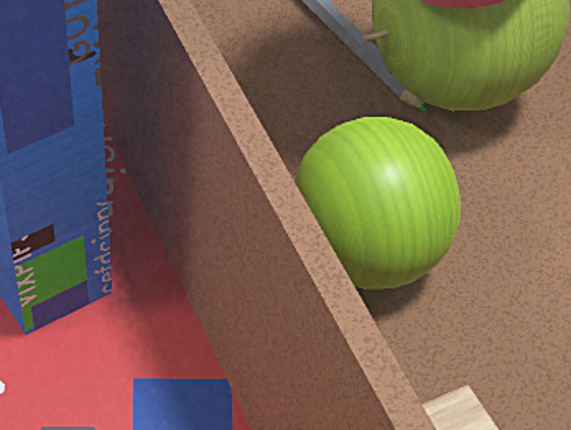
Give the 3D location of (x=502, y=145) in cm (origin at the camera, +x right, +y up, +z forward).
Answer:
(8.9, 2.8, 51.4)

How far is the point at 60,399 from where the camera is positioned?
16.86 inches

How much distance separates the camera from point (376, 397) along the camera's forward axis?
11.91 inches

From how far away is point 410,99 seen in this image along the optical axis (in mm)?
517

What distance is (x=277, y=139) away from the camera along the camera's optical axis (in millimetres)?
506

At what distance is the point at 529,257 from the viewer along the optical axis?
0.479 m

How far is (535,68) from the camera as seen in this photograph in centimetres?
47.7

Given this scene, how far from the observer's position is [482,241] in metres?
0.482

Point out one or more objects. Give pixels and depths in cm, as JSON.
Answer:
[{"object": "pencil", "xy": [324, 12], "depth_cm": 54.2}]

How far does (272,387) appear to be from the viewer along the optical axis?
38.7cm
